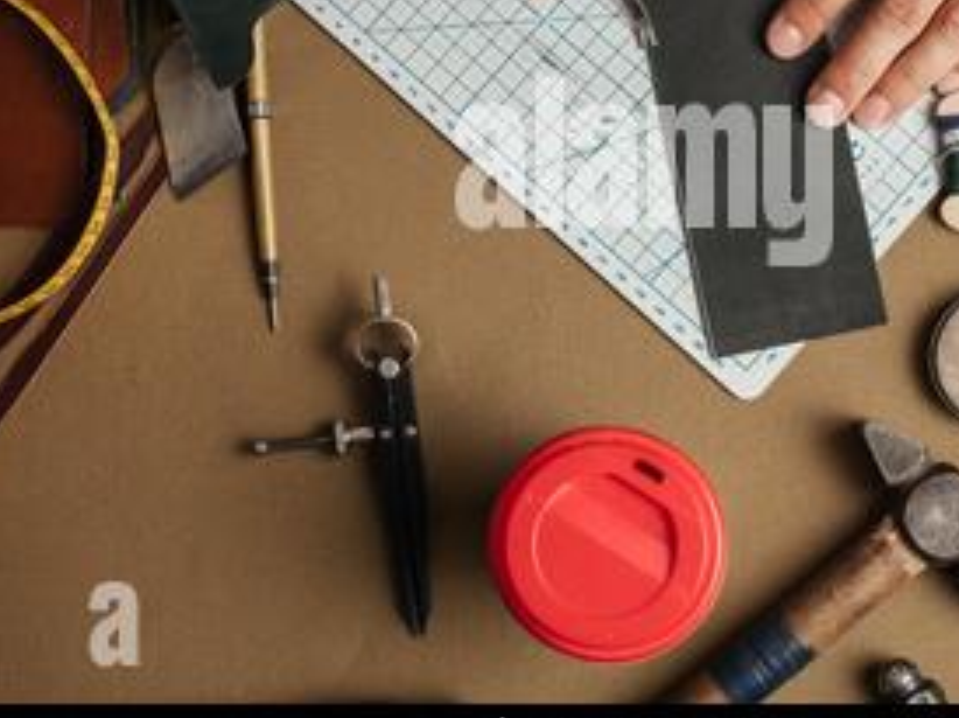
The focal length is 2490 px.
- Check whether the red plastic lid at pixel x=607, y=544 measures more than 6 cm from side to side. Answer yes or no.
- Yes
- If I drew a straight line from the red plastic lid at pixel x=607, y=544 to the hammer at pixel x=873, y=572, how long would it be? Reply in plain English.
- They're about 12.4 cm apart.
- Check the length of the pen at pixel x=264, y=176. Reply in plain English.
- It comes to about 13.0 cm.
